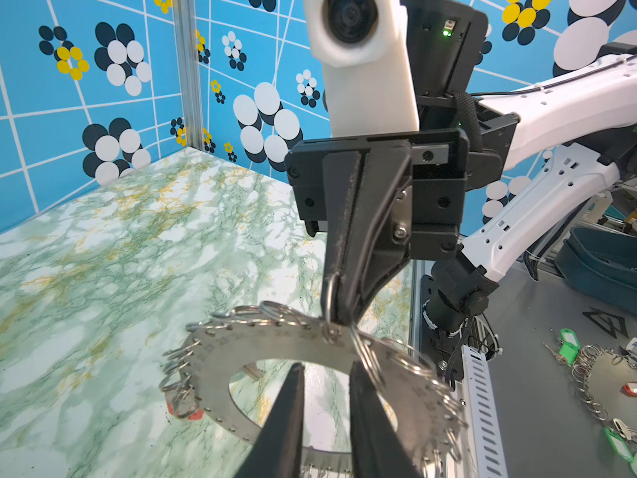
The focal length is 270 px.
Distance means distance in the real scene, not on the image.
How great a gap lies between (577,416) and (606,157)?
0.377 meters

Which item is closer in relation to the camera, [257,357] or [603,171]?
[257,357]

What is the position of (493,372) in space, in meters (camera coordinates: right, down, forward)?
(0.295, 0.208, 0.455)

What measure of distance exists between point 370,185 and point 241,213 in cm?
54.7

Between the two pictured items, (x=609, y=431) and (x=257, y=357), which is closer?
(x=257, y=357)

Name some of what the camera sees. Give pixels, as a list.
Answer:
- red tag [192,413]

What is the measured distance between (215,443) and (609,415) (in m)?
0.594

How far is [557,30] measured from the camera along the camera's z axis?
0.465 m

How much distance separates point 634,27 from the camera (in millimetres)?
431

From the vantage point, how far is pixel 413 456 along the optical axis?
0.392 feet

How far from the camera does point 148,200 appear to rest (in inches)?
23.40

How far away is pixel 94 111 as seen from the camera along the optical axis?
0.559m

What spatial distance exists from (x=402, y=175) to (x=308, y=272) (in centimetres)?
42.6

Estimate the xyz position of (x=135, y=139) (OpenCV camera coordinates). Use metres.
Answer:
(-0.459, -0.236, 0.668)

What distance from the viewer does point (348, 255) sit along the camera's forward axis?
101mm

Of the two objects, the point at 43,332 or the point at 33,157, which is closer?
the point at 43,332

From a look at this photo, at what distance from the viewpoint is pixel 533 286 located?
25.02 inches

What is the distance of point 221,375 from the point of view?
0.411ft
